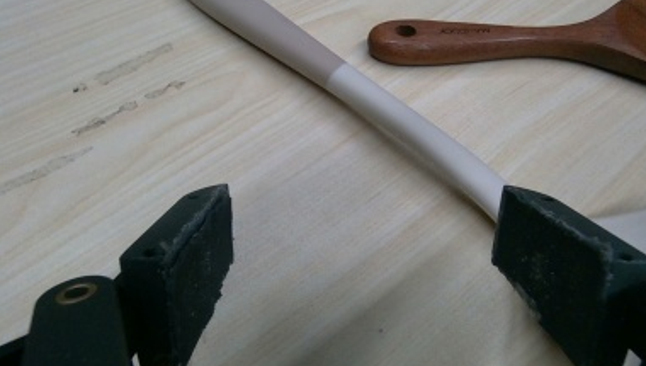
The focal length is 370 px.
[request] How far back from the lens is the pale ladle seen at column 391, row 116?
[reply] Estimated at 153 mm.
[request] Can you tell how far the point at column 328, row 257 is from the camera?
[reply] Maybe 137 mm.
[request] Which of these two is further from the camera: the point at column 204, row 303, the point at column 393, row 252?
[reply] the point at column 393, row 252
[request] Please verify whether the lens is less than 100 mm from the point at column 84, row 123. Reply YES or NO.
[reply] NO
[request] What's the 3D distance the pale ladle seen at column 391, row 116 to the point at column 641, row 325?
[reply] Just about 108 mm.
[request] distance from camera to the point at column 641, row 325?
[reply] 63 mm or so.
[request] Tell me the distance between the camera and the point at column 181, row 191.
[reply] Approximately 149 mm.
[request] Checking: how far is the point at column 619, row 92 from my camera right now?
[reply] Its depth is about 178 mm.
